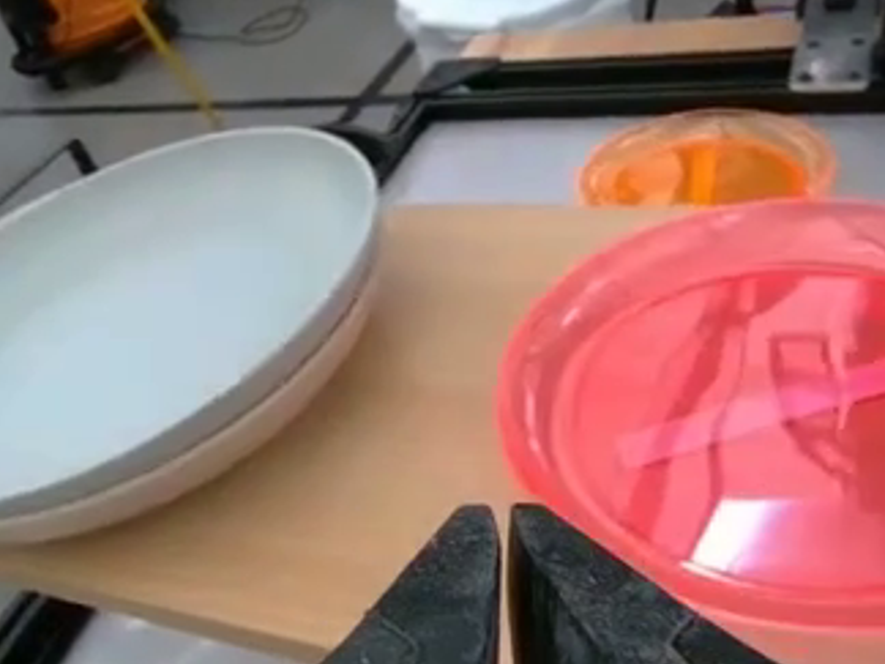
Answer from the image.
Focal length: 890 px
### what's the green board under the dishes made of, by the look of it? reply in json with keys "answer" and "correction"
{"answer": "it looks like wood", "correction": "the board is light tan, not green"}

### how far do the fingers have to go forward to get to the pink plate seen at (826, 411)
(in cm) Leave out the unit.
12.6

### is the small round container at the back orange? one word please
yes

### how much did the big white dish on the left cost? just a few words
can't tell from a photo

### gripper to the pale plate seen at (102, 315): go left or go right?
left

### The pink plate seen at (826, 411) sideways from the fingers: how far, in cm?
9.8 to the right

